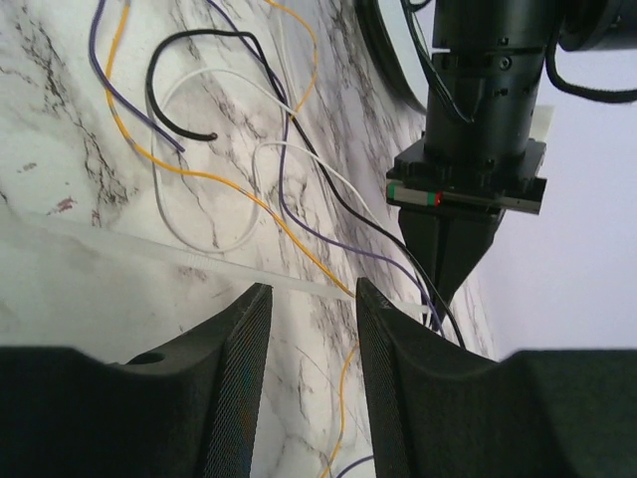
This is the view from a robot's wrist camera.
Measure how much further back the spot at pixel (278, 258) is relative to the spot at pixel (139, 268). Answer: The gap is 70 millimeters.
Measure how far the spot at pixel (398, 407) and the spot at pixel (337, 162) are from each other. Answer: 247 millimeters or so.
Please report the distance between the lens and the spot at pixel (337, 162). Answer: About 302 millimeters from the camera.
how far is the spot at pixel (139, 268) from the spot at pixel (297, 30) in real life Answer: I get 234 millimeters.
